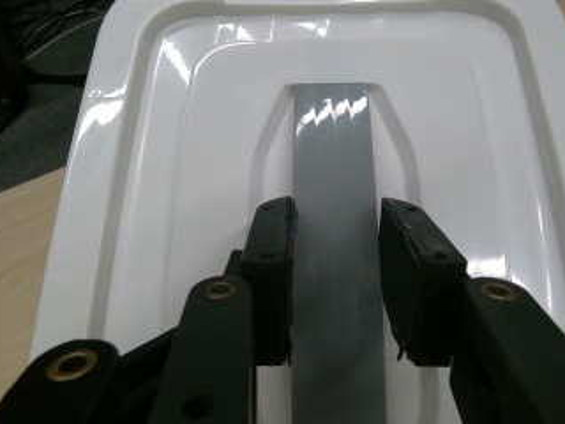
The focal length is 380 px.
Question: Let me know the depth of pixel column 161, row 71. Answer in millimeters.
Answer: 154 mm

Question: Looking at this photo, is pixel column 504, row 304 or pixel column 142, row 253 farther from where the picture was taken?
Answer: pixel column 142, row 253

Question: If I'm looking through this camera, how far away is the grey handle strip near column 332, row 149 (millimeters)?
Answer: 121 mm

